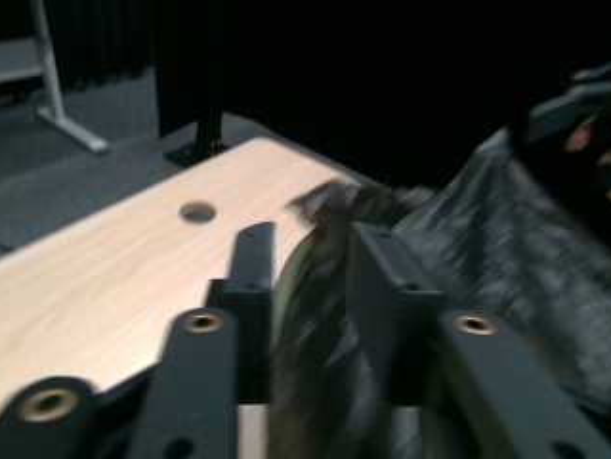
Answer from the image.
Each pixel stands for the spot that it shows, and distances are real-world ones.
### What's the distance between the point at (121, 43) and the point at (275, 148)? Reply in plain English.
roughly 2196 mm

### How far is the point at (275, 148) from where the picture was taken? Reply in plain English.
The point at (275, 148) sits about 727 mm away.

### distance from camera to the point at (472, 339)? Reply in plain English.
Maybe 67 mm.

